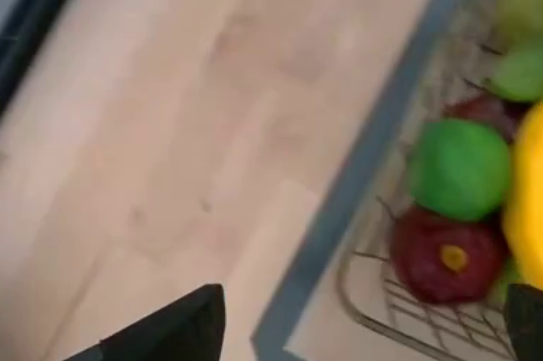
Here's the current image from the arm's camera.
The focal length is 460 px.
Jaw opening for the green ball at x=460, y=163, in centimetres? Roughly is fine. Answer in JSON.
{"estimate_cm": 5}
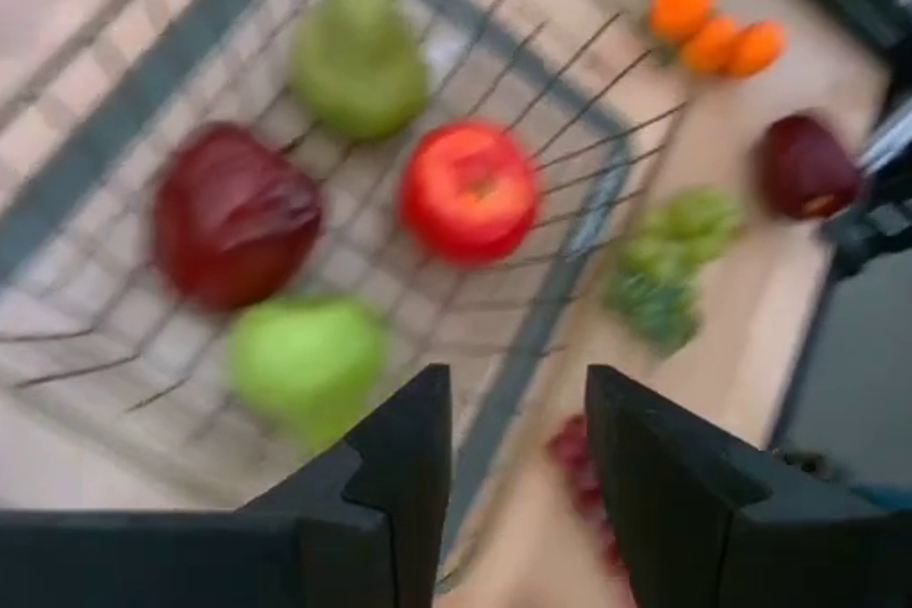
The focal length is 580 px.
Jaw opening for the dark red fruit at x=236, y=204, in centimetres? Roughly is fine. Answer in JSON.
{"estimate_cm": 7}
